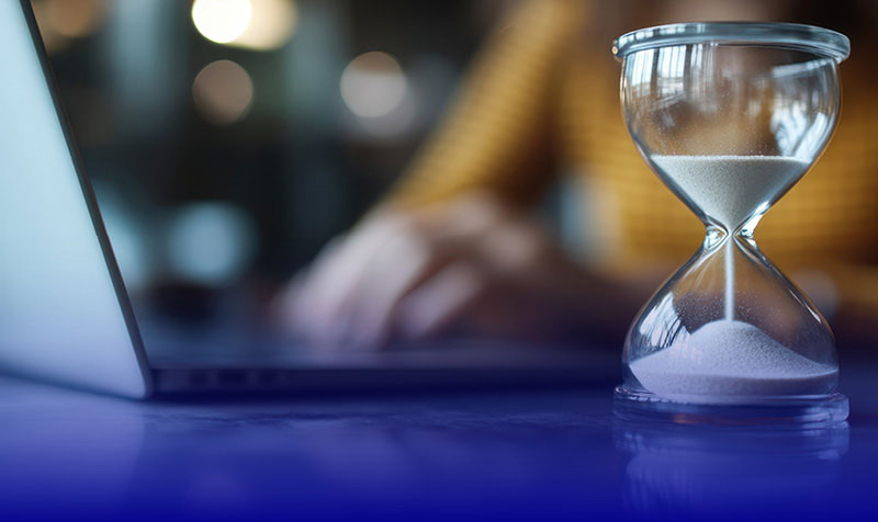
How far does the camera sit from the hourglass located at column 731, row 180? Measure in meters. Digits only.
0.509
Say whether the hourglass base rim located at column 733, row 411 is located less than 1m from the camera that shot this.
yep
How far is the hourglass top rim located at column 735, row 37 from me, looking through this camera? Measure in meters. Digits only.
0.495
The hourglass top rim located at column 735, row 37 is how far from point column 796, row 157? Measure in meters. Digits only.
0.050
